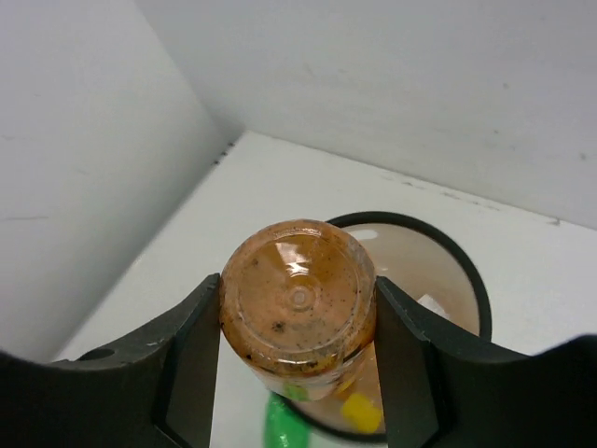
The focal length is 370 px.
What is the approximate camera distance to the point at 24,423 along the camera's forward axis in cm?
4.4

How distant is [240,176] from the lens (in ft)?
2.583

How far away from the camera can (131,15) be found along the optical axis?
690mm

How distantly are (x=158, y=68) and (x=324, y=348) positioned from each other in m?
0.803

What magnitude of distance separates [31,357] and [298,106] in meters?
0.718

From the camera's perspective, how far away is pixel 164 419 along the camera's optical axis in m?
0.078

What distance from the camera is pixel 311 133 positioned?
727mm

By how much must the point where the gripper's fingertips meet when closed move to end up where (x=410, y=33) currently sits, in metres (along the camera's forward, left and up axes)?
(0.283, -0.130, 0.253)

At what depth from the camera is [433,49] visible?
434 mm

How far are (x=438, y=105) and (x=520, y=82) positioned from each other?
0.355ft

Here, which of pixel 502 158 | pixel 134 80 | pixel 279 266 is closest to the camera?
pixel 279 266

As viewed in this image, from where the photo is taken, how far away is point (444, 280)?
33.7cm

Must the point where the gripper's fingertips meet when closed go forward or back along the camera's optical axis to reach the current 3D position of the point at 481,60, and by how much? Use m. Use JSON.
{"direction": "forward", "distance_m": 0.262}

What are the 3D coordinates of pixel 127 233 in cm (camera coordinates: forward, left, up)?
(80.5, 38.7, -1.6)

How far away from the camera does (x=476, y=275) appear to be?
0.290m

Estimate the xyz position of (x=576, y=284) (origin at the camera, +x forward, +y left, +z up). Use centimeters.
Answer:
(48.3, -36.5, -7.7)

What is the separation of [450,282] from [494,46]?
0.262 metres

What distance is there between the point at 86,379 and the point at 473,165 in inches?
23.13

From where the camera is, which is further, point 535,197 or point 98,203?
point 98,203

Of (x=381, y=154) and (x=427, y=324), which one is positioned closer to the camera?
(x=427, y=324)

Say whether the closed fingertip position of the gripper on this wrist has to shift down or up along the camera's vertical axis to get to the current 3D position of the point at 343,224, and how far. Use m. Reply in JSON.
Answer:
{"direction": "up", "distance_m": 0.025}

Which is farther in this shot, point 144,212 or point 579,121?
point 144,212

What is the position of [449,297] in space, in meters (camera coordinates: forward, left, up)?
(0.337, -0.135, -0.065)

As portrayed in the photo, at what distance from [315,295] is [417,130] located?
489 millimetres

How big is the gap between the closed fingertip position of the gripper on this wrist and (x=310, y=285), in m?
0.016

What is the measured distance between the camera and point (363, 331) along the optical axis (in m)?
0.121

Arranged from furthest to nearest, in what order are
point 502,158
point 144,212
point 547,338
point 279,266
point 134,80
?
point 144,212 → point 134,80 → point 502,158 → point 547,338 → point 279,266
